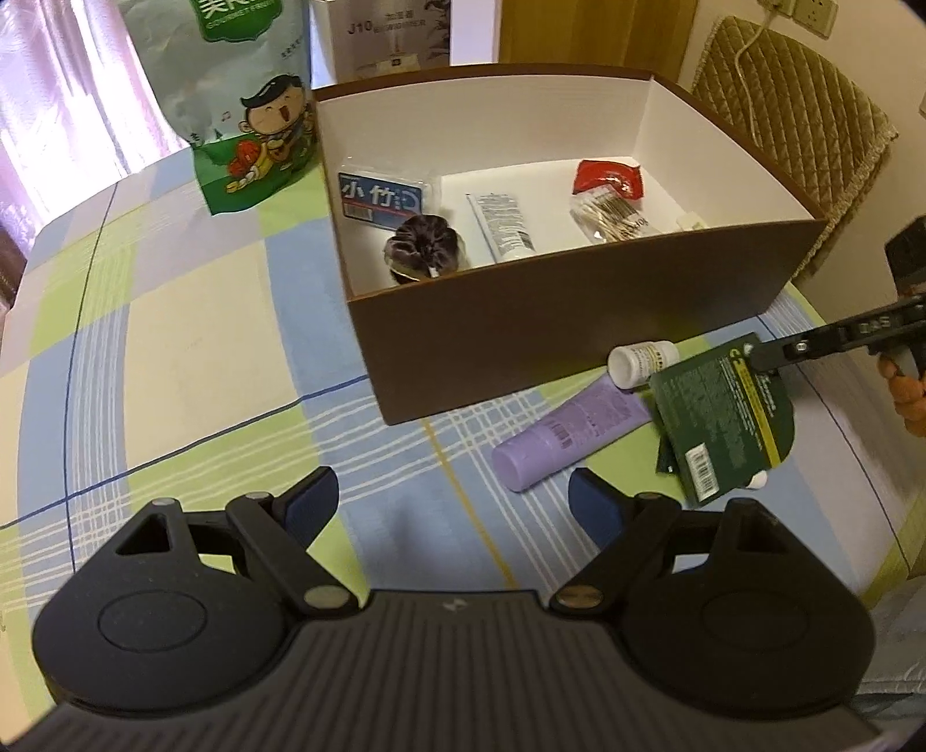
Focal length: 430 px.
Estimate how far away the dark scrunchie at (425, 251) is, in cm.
30.5
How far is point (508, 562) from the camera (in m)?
0.22
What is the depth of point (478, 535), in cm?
22.4
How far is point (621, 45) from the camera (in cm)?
61.0
